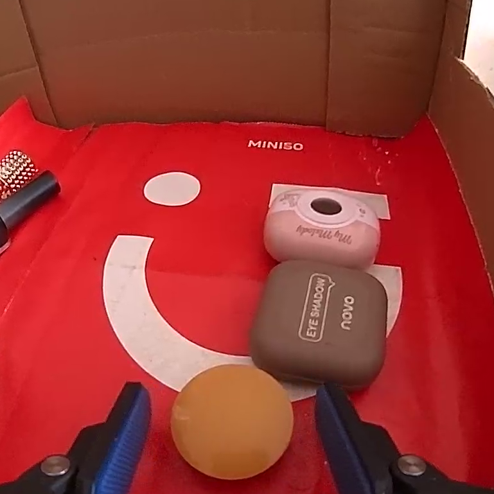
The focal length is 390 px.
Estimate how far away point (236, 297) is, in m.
0.17
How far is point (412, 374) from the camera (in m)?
0.14
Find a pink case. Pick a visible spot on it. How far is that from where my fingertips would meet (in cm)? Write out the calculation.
Where the fingertips would meet: pixel (234, 398), depth ≈ 12.9 cm
Pink case: pixel (317, 225), depth ≈ 15.5 cm
Ahead = object depth − fingertip depth = 15.5 − 12.9 = 2.6 cm
Right of the fingertips ≈ 3.4 cm
Down from the fingertips ≈ -6.3 cm
Distance = √(ahead² + right² + down²) = √(2.6² + 3.4² + (-6.3)²) = 7.6 cm
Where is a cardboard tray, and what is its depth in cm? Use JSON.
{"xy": [342, 31], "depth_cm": 18.8}
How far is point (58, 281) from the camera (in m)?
0.17
